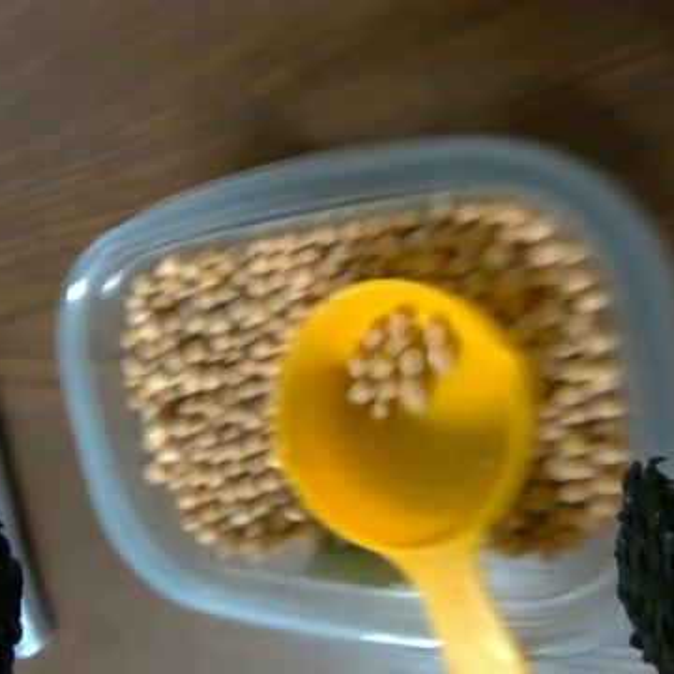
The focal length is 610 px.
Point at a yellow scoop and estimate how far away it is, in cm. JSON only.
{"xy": [409, 480], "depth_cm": 15.8}
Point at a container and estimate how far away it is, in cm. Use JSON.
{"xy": [313, 190], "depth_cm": 14.4}
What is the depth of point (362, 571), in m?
0.168
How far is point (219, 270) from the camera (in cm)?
18.0
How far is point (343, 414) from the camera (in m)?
0.169
